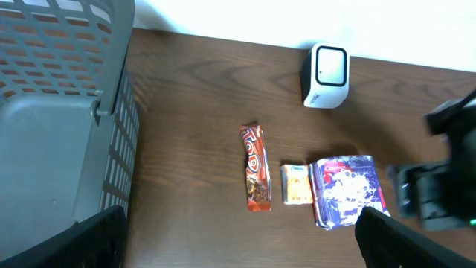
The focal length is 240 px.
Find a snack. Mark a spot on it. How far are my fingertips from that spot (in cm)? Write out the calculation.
Where the fingertips would meet: pixel (236, 220), depth ≈ 9.5 cm
Snack: pixel (258, 185), depth ≈ 45.7 cm
Ahead = object depth − fingertip depth = 45.7 − 9.5 = 36.2 cm
Right of the fingertips ≈ 3.7 cm
Down from the fingertips ≈ 6.3 cm
Total distance = √(ahead² + right² + down²) = √(36.2² + 3.7² + 6.3²) = 36.9 cm
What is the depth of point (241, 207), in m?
0.457
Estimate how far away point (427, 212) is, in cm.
25.6
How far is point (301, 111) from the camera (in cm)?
55.4
